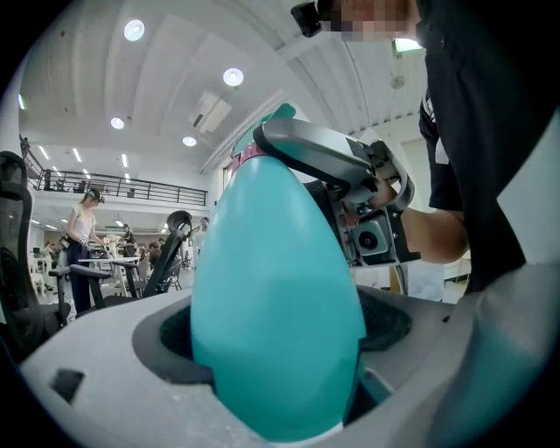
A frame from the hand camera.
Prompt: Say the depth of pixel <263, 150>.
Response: ~3.0 inches

